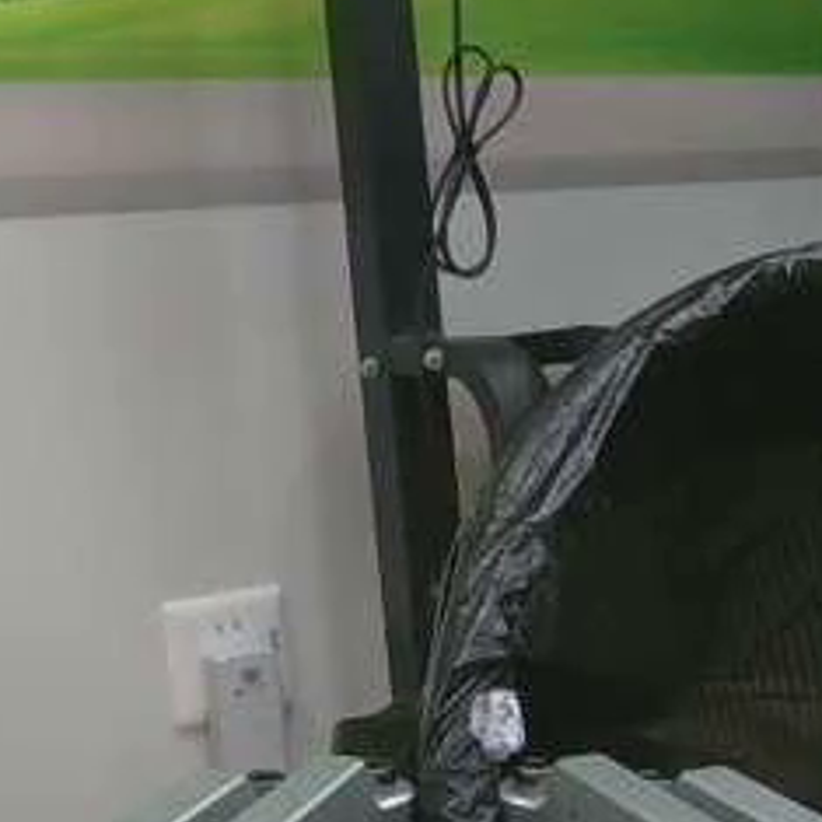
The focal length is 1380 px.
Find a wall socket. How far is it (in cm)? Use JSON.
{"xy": [218, 641], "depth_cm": 91.1}
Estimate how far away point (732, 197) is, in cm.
111.5
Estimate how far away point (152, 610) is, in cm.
90.2
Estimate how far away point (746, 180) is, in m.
1.12
